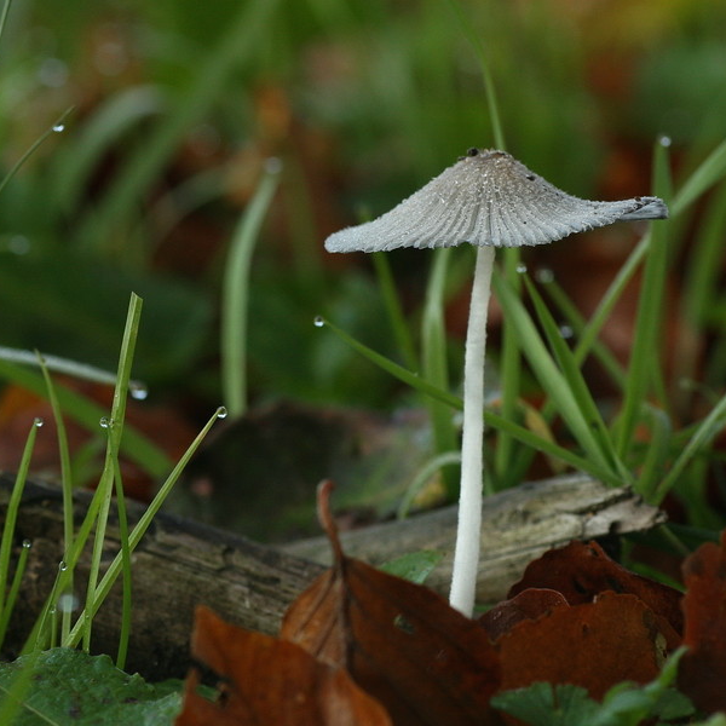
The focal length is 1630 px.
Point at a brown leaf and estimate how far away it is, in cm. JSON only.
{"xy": [588, 645], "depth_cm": 23.0}
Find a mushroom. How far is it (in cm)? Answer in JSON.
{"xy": [485, 222], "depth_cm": 22.7}
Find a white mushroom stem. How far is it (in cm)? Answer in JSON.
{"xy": [472, 441], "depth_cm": 23.8}
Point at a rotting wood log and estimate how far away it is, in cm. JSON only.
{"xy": [203, 555], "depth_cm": 27.2}
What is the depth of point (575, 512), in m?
0.277
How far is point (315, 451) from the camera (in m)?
0.354
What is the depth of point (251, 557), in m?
0.271
